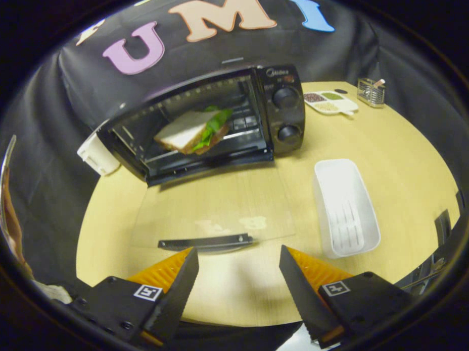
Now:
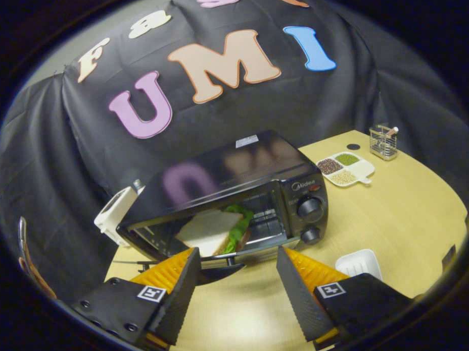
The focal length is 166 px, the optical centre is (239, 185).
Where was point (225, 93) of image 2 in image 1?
[218, 34]
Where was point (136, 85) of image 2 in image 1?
[133, 34]
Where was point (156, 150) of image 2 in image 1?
[145, 83]
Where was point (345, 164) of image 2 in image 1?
[329, 98]
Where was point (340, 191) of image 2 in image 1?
[321, 117]
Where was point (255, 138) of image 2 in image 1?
[241, 58]
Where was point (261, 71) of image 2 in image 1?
[256, 21]
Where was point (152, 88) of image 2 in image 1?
[148, 34]
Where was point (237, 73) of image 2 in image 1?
[233, 20]
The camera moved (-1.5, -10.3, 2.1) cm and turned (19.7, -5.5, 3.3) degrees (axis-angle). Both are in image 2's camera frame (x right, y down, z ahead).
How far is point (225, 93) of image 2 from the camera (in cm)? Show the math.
In image 1: (218, 34)
Lens distortion: too large to triangulate
Depth ≈ 52.7 cm
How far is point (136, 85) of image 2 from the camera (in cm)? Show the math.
In image 1: (133, 34)
Lens distortion: too large to triangulate
Depth ≈ 45.8 cm
